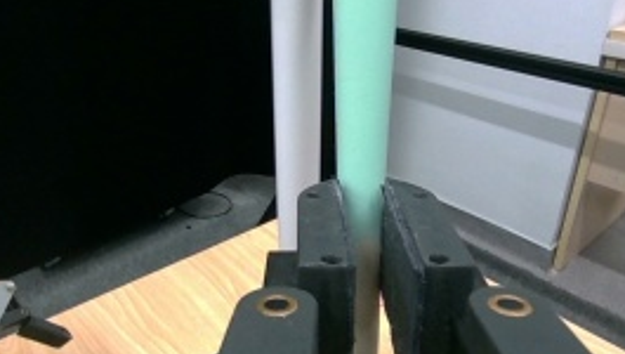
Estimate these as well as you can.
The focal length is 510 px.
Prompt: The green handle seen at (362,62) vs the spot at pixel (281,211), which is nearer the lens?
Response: The green handle seen at (362,62)

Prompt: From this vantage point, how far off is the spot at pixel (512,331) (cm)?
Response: 6.2cm

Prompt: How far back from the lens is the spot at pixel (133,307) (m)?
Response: 0.581m

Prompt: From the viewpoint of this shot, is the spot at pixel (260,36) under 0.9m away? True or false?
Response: False

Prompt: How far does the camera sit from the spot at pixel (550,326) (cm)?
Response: 6.3cm

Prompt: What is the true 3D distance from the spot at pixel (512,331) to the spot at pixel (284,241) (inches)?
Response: 6.9in

